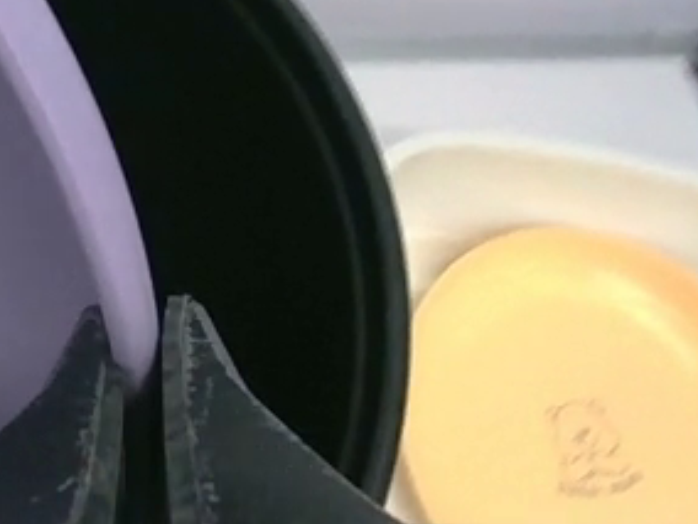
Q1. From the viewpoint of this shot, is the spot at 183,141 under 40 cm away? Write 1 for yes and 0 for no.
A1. 1

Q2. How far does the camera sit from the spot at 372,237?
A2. Close to 23.2 cm.

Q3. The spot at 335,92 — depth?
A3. The depth is 23.7 cm.

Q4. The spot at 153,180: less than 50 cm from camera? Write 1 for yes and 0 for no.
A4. 1

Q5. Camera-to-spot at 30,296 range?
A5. The camera is 15.1 cm from the spot at 30,296.

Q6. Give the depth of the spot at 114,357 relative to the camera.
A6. Close to 11.6 cm.

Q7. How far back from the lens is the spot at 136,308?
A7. 11.8 cm, roughly.

